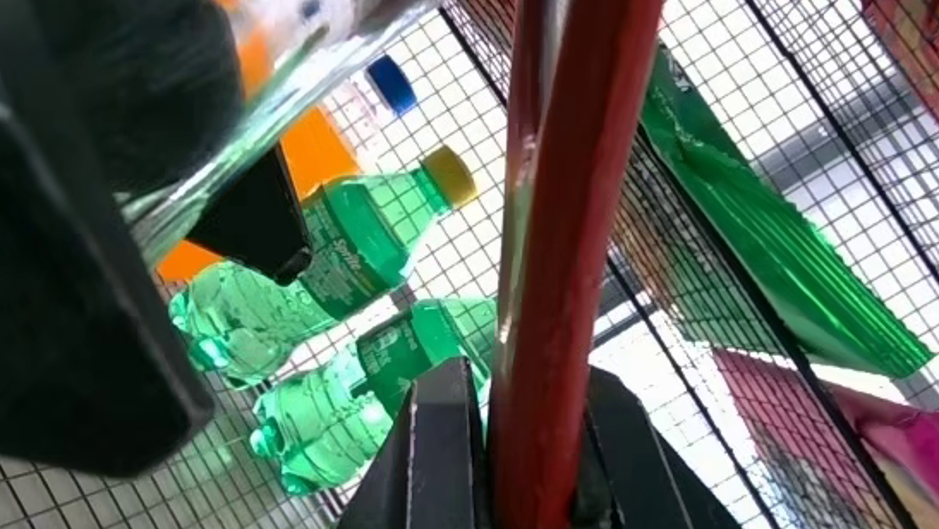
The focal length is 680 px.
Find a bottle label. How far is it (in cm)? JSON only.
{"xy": [392, 354], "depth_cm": 33.2}
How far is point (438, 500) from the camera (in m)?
0.067
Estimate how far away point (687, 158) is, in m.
0.185
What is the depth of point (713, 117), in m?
0.205
